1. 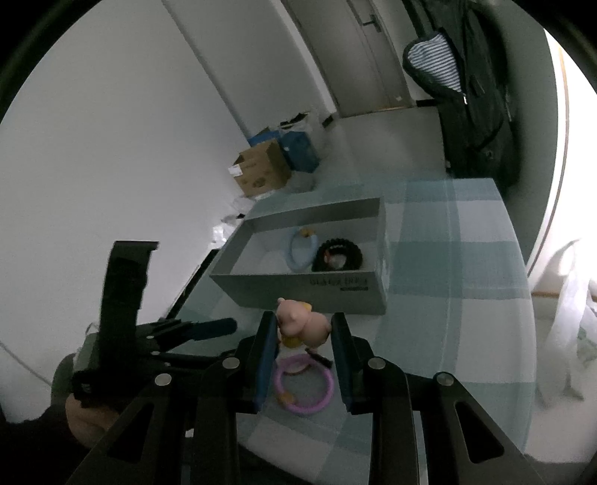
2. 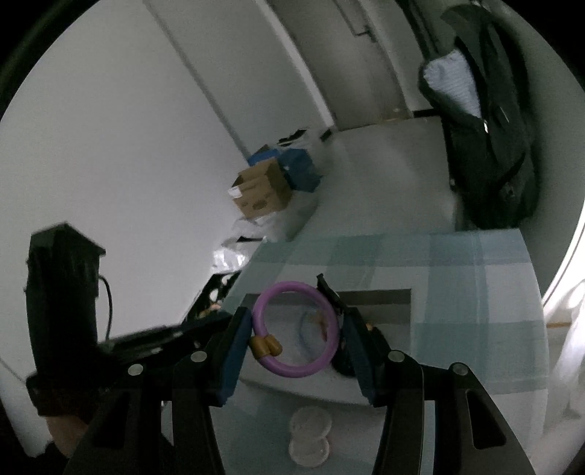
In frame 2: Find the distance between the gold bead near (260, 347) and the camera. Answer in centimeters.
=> Around 10.5 centimeters.
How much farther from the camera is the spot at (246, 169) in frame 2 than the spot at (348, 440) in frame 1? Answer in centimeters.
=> 109.9 centimeters.
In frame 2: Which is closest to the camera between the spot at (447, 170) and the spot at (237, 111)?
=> The spot at (447, 170).
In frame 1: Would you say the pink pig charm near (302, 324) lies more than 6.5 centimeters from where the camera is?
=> Yes.
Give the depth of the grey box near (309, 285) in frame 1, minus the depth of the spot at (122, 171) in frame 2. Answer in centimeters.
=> -51.7 centimeters.
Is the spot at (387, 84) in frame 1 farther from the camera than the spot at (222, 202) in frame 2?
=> Yes.
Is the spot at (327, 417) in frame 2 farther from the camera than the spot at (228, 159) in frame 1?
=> No.
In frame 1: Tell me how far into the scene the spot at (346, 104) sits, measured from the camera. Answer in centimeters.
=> Around 207.5 centimeters.
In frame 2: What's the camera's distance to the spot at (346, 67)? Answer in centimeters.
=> Around 164.2 centimeters.
